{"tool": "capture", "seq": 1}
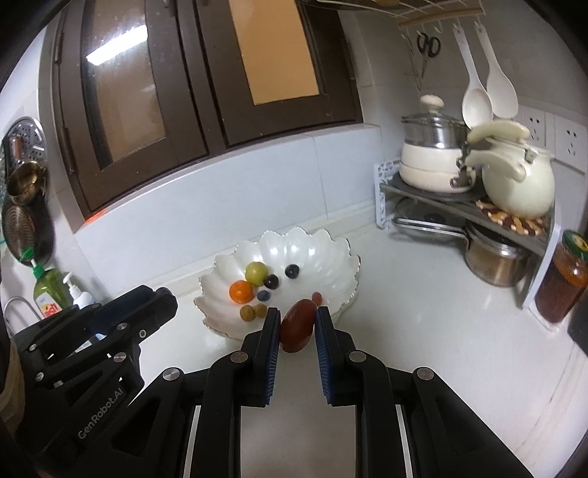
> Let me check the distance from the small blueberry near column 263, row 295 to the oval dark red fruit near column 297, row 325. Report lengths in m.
roughly 0.299 m
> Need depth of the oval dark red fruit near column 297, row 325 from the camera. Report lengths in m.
roughly 0.114 m
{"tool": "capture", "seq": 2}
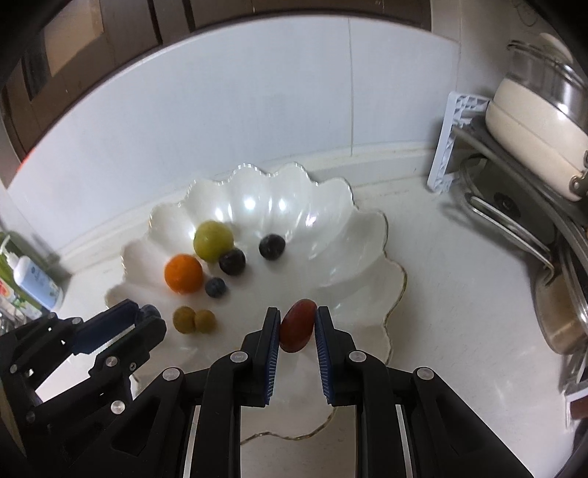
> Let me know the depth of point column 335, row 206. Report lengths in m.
roughly 0.233 m
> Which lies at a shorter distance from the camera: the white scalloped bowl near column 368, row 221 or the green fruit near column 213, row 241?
the white scalloped bowl
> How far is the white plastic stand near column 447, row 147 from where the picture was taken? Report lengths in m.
roughly 0.227 m
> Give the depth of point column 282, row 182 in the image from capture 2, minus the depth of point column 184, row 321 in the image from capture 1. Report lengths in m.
-0.147 m
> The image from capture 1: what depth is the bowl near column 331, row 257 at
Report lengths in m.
roughly 0.427 m
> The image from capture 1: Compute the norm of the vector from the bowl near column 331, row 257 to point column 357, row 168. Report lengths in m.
roughly 0.244 m
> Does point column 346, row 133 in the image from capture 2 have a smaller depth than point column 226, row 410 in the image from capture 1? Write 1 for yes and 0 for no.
0
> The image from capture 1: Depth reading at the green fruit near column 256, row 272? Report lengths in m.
roughly 0.430 m
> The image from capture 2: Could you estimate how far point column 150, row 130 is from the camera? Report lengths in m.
roughly 0.198 m
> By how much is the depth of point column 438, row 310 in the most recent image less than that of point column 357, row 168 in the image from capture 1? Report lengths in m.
0.308 m
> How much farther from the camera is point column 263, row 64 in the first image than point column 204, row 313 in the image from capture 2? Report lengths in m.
0.184 m
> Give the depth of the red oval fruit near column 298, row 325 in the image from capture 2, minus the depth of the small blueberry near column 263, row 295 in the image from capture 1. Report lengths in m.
-0.290 m
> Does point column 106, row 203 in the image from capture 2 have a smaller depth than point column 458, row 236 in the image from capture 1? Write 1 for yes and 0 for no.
1
